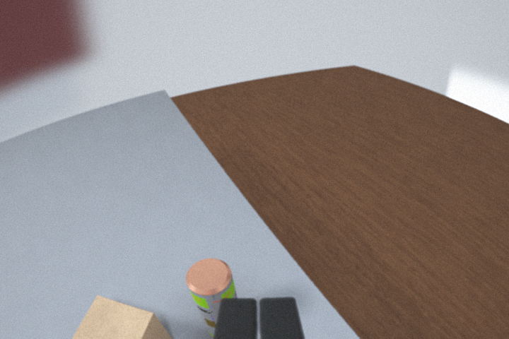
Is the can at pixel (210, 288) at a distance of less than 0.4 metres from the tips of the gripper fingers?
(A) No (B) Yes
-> (B) Yes
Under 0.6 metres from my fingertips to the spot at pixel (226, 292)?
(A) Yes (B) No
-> (A) Yes
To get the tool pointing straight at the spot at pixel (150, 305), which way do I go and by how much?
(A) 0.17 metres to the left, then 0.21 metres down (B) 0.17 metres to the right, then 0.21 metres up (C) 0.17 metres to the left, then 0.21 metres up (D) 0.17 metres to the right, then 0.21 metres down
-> (A) 0.17 metres to the left, then 0.21 metres down
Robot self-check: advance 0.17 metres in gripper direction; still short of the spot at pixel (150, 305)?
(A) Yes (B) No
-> (A) Yes
